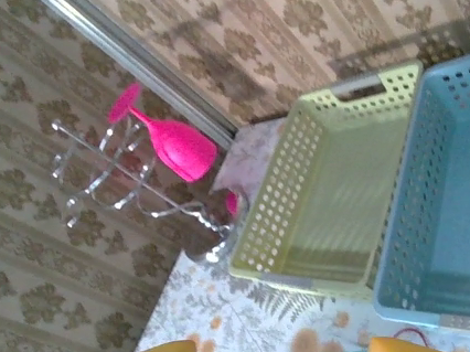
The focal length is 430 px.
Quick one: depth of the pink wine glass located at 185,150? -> 28.0 inches
